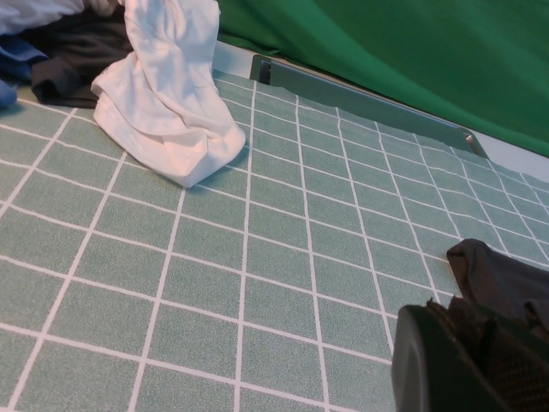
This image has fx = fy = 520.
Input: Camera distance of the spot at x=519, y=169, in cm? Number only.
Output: 63.9
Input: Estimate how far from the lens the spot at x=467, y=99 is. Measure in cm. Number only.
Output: 66.3
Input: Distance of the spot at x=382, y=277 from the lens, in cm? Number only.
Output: 36.7
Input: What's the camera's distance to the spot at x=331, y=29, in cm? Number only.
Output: 61.1
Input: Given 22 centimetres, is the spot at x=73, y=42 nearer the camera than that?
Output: No
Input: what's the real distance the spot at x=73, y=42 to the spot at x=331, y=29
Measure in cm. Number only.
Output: 31.9
